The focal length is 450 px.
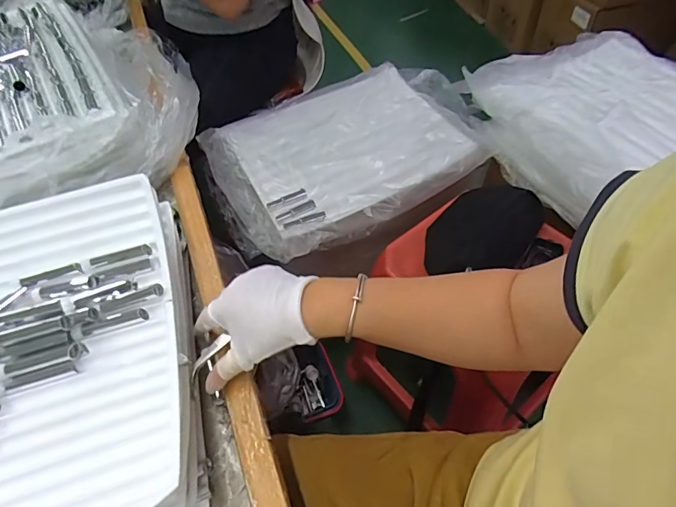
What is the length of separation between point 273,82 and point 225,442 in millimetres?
919

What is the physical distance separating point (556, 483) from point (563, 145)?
61.8cm

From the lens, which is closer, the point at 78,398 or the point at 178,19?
the point at 78,398

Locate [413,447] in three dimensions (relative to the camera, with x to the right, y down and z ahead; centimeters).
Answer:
(8.5, 21.8, 50.5)

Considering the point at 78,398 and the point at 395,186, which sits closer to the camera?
the point at 78,398

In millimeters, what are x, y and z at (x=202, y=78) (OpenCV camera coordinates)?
(-334, -432, 1093)

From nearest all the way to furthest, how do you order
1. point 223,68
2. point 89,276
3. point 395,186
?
point 89,276
point 395,186
point 223,68

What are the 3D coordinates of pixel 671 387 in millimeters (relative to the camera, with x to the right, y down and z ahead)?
(144, 58, 198)

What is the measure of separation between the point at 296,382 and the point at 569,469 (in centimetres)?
53.2

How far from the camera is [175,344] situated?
0.383 meters

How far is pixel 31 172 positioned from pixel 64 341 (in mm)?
258

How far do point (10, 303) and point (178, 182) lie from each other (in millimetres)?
273

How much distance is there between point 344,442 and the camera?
53.9cm

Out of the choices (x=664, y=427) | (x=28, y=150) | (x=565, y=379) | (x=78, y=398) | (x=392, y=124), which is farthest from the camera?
(x=392, y=124)

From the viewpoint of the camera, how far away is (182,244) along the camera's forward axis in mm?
548

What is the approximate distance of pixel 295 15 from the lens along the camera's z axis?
1.012 m

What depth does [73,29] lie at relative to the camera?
2.456 feet

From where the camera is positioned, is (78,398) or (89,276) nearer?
(78,398)

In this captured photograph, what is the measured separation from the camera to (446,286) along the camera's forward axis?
1.318 feet

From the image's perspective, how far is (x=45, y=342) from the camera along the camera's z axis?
0.380 metres

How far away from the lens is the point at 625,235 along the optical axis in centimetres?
23.5

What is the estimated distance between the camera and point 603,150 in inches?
28.97

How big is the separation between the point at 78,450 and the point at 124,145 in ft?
1.235
